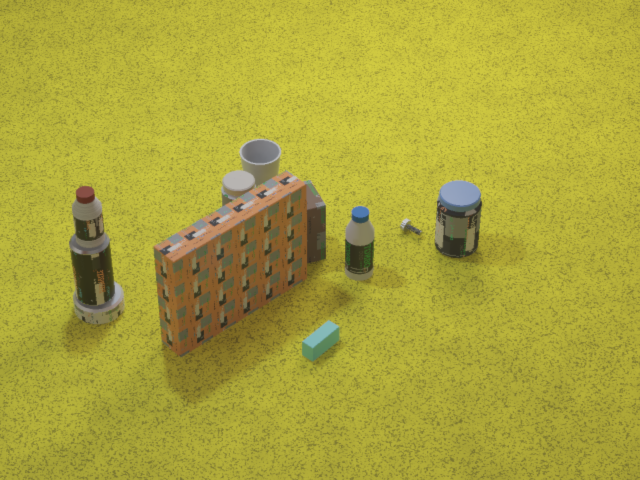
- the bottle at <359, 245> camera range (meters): 2.74
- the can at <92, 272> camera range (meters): 2.64
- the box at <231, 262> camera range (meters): 2.62
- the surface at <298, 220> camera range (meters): 2.69
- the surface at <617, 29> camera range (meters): 3.38
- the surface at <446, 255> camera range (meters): 2.83
